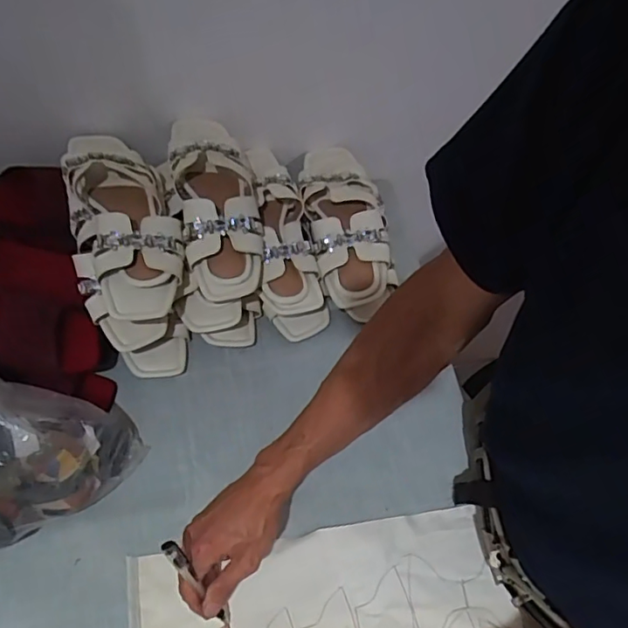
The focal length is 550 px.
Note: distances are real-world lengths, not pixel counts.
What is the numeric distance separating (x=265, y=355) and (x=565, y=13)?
509 mm

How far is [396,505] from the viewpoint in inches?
24.59

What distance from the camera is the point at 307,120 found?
0.854m

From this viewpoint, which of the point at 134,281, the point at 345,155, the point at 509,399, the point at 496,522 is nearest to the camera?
the point at 509,399

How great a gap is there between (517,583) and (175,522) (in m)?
0.364

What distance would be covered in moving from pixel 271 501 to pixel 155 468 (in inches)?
7.64

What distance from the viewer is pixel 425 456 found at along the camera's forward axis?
65.8 centimetres

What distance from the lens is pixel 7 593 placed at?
0.543 m

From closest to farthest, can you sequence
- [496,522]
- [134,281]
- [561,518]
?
[561,518], [496,522], [134,281]

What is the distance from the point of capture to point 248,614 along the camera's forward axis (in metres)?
0.544

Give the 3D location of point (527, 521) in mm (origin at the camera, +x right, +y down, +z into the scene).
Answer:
(165, 162, 410)

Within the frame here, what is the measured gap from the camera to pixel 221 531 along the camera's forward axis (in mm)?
491

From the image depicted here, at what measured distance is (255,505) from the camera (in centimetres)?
49.6

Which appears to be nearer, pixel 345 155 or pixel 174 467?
pixel 174 467

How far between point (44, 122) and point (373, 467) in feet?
1.974

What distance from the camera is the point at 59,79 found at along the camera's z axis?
25.49 inches

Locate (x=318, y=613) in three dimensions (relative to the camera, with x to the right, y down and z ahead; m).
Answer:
(0.005, 0.325, 0.555)

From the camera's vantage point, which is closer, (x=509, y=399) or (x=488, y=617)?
(x=509, y=399)

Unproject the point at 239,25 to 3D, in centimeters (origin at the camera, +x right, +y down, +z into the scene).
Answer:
(-8.0, -30.2, 62.3)

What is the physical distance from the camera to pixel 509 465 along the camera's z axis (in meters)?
0.423

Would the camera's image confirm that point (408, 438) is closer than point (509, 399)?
No

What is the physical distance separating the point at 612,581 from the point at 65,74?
0.699m

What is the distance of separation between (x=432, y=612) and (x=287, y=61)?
2.252 ft
